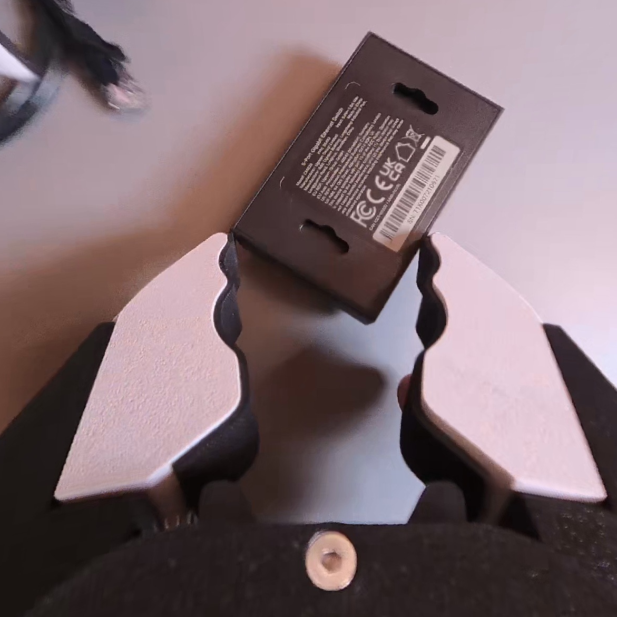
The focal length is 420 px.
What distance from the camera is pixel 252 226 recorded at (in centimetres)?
13.3

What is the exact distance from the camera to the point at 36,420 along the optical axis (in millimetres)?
75

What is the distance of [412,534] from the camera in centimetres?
5.5

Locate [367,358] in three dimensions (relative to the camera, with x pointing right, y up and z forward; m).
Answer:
(0.022, -0.017, 0.158)

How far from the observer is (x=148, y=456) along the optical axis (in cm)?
6.9

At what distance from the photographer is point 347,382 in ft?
0.520

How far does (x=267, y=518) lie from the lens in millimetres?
161

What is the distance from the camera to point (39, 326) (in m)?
0.172

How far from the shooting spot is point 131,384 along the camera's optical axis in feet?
0.265

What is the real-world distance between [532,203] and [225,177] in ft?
0.386

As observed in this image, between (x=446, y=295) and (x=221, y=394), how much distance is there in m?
0.054

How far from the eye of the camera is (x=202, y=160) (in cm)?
16.5

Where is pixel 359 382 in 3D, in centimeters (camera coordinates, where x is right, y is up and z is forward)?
(1.9, -2.6, 15.8)

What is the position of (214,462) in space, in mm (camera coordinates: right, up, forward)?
(-15, -24, 73)
